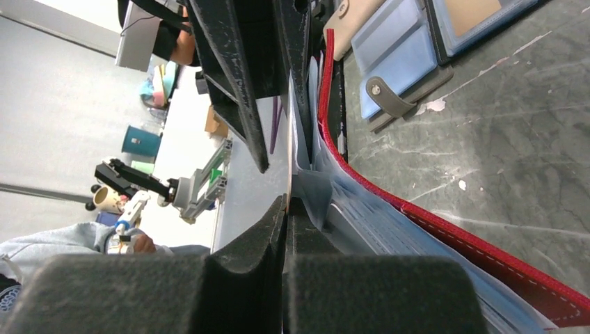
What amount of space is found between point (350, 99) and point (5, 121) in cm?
303.9

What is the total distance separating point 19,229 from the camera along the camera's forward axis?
2.15 m

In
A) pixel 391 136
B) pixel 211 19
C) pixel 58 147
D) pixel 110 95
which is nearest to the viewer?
pixel 211 19

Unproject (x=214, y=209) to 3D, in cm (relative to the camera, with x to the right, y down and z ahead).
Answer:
(-29.5, 14.9, 103.5)

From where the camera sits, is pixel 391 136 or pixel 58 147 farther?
pixel 58 147

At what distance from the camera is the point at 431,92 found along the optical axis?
11.06 inches

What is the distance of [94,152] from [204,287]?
10.021 feet

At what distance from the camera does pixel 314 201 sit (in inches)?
4.94

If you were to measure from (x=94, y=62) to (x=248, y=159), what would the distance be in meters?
2.98

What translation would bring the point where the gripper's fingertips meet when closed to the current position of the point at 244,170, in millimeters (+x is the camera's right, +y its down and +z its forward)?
(-127, -8, 568)

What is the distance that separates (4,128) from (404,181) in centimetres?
312.3

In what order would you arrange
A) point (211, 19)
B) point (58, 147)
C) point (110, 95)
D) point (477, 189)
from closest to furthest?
point (211, 19) < point (477, 189) < point (58, 147) < point (110, 95)

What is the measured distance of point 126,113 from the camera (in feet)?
9.21

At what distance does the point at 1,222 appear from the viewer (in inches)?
83.28

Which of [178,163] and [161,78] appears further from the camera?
[161,78]

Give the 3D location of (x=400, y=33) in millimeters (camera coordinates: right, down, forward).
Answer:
(108, -143, 323)

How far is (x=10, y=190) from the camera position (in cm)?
218.5

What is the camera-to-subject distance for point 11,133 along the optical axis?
7.555 feet

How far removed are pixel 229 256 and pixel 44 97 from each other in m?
3.29

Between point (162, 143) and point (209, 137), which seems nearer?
point (162, 143)

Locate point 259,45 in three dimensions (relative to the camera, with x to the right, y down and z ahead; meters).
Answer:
(-0.025, -0.075, 0.188)

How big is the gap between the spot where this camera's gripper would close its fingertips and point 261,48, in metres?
0.10

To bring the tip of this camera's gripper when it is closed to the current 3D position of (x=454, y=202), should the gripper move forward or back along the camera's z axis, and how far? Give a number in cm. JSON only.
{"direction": "forward", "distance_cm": 8.3}

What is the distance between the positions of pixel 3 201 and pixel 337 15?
2818mm

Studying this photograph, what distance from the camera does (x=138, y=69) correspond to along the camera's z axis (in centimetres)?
96.9

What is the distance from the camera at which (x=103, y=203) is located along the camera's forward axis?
2.23 meters

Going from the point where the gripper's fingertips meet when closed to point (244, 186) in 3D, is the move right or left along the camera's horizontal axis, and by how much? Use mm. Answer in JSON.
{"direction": "left", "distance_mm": 121}
